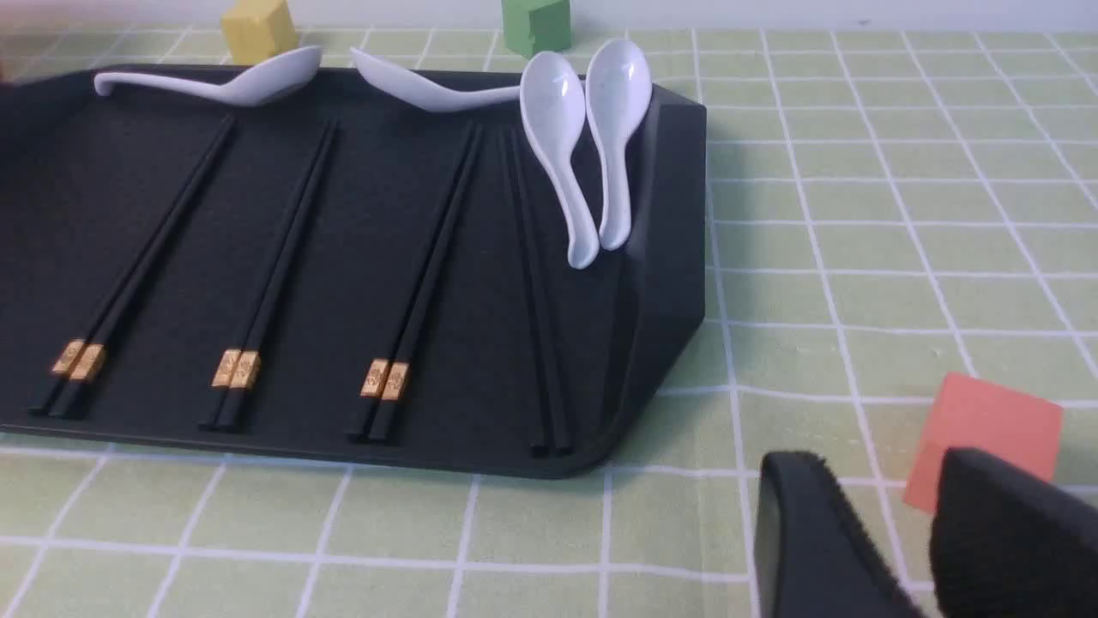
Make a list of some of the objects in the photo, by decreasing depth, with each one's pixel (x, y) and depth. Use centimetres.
1. white spoon: [280, 75]; 49.1 cm
2. white spoon: [400, 82]; 47.6 cm
3. white spoon: [618, 86]; 46.3 cm
4. white spoon: [552, 95]; 45.4 cm
5. black chopstick: [545, 346]; 34.4 cm
6. black chopstick: [79, 363]; 34.4 cm
7. black tray: [528, 363]; 33.7 cm
8. black chopstick: [385, 383]; 32.8 cm
9. black chopstick: [539, 446]; 30.4 cm
10. red block: [1021, 429]; 26.1 cm

